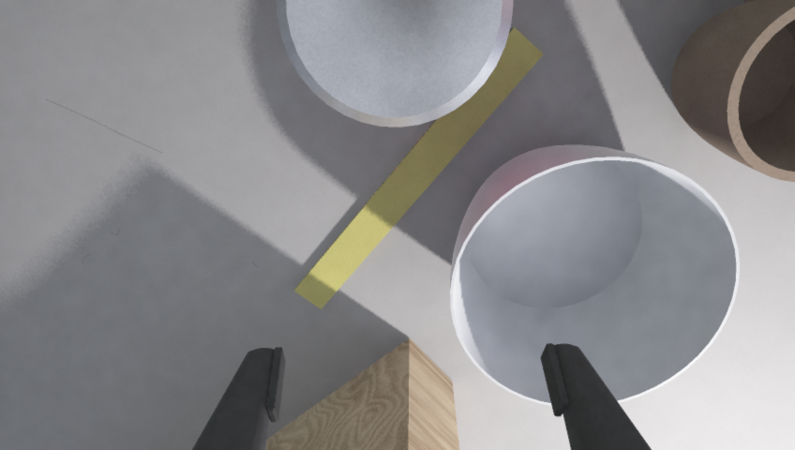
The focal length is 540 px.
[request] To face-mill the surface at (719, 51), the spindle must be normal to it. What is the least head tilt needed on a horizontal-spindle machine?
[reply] 2 deg
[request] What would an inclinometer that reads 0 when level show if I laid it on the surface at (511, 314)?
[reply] 76 deg
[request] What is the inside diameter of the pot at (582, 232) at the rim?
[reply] 0.12 meters
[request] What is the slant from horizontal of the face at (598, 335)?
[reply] 78 deg
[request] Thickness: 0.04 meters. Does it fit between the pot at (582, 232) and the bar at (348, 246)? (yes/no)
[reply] no
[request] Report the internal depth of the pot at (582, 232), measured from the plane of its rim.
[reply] 0.07 meters
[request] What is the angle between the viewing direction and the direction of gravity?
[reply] 22 deg
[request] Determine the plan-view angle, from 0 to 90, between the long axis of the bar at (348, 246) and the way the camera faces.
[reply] 35 deg
